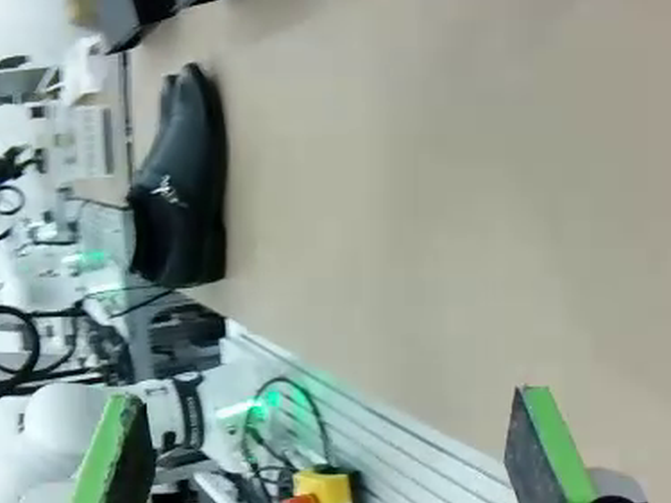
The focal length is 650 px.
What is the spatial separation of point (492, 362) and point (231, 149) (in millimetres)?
438

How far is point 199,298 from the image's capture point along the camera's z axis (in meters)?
0.892

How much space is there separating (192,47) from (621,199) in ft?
2.170

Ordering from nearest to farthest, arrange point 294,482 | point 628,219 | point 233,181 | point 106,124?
point 628,219
point 233,181
point 294,482
point 106,124

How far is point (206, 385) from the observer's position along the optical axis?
3.373 feet

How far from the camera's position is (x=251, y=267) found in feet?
2.350

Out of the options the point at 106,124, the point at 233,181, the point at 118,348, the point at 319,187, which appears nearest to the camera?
the point at 319,187

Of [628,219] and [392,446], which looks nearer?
[628,219]

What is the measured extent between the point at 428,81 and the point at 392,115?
1.81 inches

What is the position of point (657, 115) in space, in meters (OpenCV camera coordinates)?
(0.153, -0.063, 0.277)

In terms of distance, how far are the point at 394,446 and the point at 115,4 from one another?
729 millimetres

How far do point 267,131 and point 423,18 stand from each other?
0.262 meters

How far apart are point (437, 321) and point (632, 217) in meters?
0.177

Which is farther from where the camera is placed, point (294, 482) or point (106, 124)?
point (106, 124)

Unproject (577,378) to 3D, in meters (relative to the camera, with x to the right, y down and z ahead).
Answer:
(0.133, 0.070, 0.338)

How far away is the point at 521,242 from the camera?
14.45 inches

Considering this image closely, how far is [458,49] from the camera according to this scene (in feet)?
1.288

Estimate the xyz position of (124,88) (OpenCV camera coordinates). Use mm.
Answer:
(-670, -518, 1948)

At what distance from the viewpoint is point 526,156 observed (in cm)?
35.7

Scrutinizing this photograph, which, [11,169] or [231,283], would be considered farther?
[11,169]

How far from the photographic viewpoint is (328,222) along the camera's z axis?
0.559 metres

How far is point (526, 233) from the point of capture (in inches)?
14.28

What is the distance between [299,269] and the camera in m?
0.618
